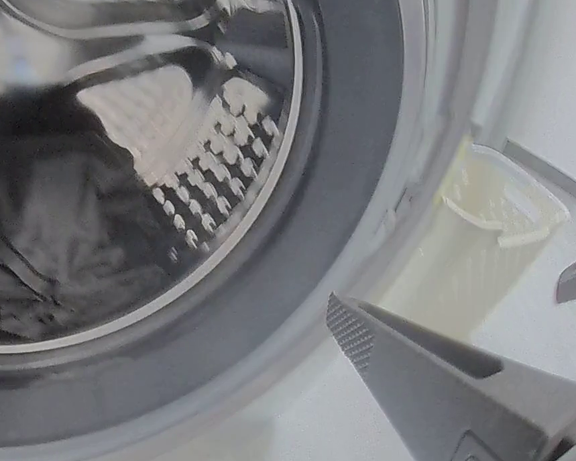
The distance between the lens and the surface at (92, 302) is 23.2 centimeters.
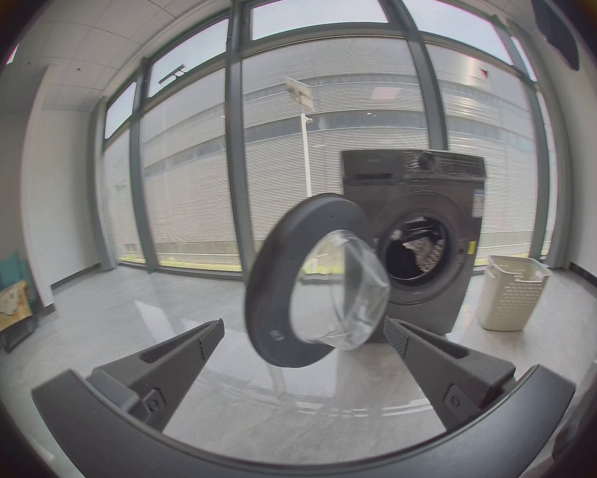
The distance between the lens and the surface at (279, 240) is 28.3 centimeters.
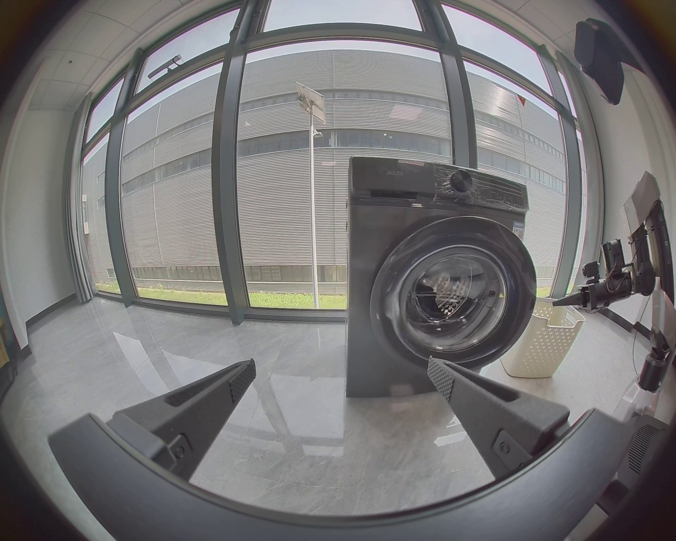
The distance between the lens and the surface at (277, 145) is 94.3 centimeters.
